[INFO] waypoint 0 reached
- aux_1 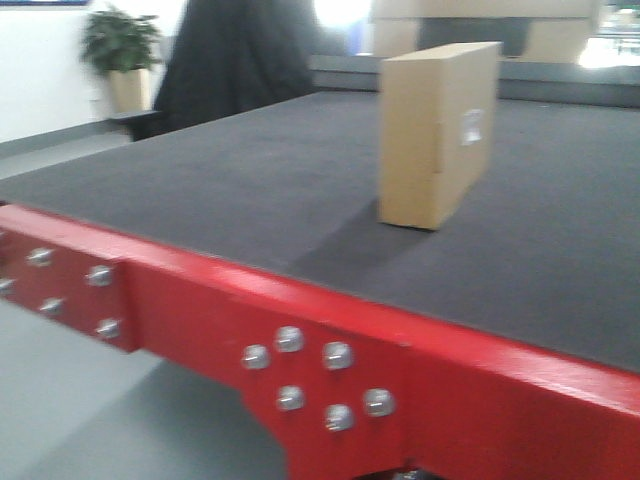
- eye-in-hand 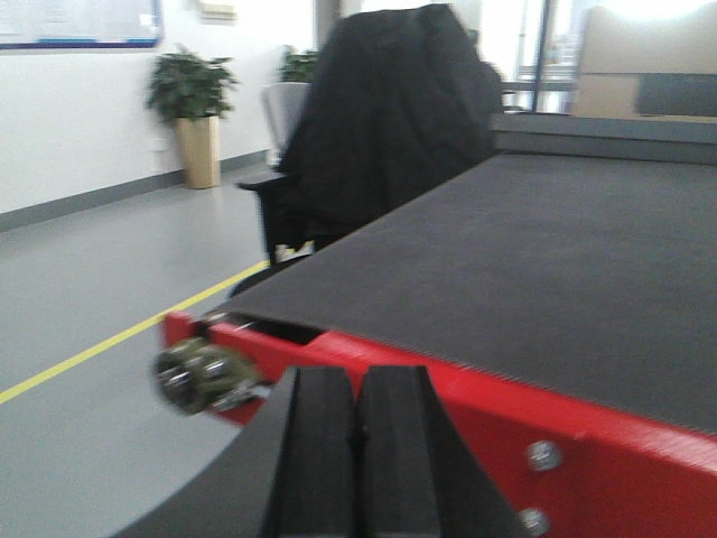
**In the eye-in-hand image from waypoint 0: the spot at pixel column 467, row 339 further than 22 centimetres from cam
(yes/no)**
Yes.

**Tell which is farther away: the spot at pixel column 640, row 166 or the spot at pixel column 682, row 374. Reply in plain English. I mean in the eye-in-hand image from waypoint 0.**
The spot at pixel column 640, row 166 is further away.

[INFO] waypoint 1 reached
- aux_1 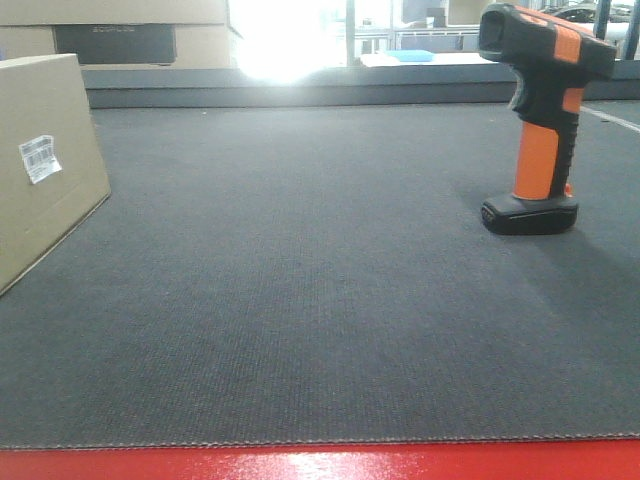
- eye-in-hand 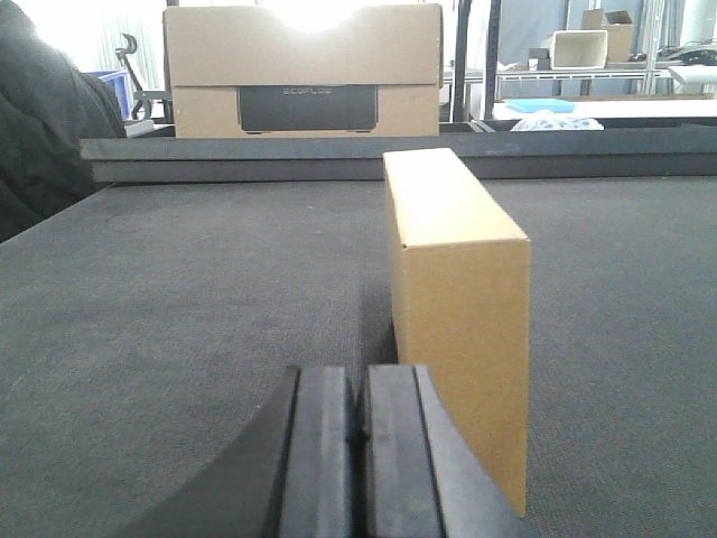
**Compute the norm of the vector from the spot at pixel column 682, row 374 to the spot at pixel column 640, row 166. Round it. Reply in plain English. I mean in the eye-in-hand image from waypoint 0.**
It's about 72 centimetres.

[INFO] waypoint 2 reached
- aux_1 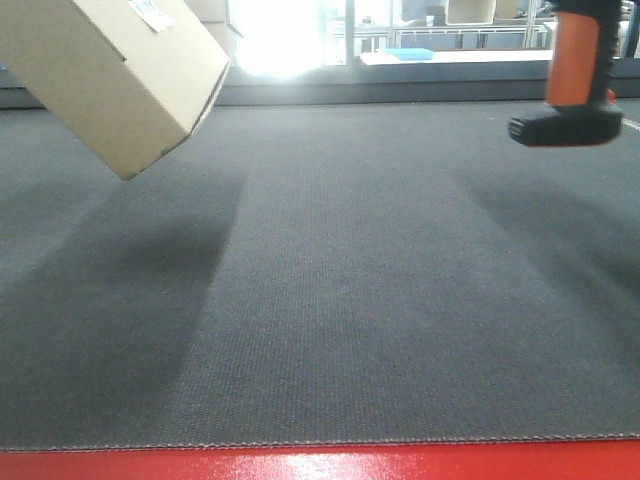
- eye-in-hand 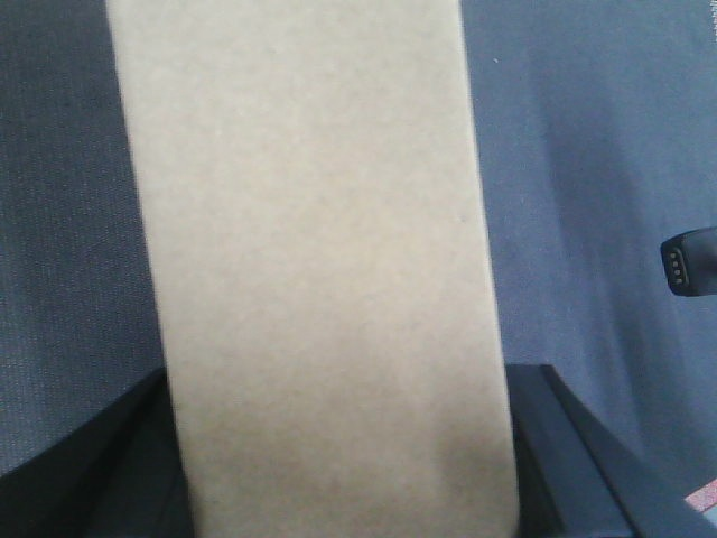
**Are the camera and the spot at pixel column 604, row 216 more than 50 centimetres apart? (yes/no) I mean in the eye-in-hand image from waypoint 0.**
Yes.

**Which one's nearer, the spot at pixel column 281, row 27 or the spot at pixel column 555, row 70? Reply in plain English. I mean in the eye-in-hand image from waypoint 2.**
The spot at pixel column 281, row 27 is the nearer one.

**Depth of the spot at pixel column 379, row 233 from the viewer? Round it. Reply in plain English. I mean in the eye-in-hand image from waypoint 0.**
Somewhere near 72 centimetres.

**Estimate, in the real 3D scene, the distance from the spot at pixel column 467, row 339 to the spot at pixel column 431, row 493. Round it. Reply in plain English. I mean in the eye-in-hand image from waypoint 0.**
I get 39 centimetres.

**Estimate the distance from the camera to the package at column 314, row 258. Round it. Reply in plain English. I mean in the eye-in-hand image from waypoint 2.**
It's roughly 8 centimetres from the lens.

